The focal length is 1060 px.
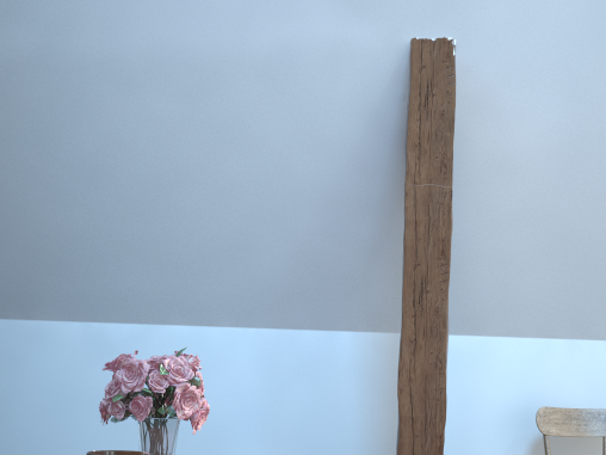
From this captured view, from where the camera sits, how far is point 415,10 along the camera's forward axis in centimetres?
335

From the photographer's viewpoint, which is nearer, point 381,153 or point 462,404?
point 381,153

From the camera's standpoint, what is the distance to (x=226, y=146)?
146 inches

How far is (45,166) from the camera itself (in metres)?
3.83

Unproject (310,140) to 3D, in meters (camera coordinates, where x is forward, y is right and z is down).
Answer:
(3.65, 0.03, -0.30)

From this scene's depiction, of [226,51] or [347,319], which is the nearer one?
[226,51]

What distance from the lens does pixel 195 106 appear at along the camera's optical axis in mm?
3631

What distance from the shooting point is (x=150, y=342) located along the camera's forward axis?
164 inches

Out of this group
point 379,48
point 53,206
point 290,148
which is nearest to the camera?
point 379,48

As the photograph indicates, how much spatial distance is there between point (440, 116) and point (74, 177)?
53.1 inches

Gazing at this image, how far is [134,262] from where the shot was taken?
4.02m

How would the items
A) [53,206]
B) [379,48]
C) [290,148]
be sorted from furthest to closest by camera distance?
[53,206] → [290,148] → [379,48]

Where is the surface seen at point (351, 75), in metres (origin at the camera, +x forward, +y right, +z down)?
(3.50, 0.16, -0.50)

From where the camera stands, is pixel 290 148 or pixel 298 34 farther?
pixel 290 148

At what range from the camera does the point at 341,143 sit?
3.64 m

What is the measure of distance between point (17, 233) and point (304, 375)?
120 cm

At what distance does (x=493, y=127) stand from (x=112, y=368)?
5.63 ft

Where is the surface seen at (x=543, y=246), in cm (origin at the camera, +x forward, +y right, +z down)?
(377, 87, 7)

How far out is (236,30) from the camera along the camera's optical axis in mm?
3460

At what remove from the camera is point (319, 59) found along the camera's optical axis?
3479 millimetres

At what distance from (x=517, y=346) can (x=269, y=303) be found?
962 mm

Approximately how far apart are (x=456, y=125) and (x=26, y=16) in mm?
1461

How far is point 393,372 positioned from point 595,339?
2.57 ft
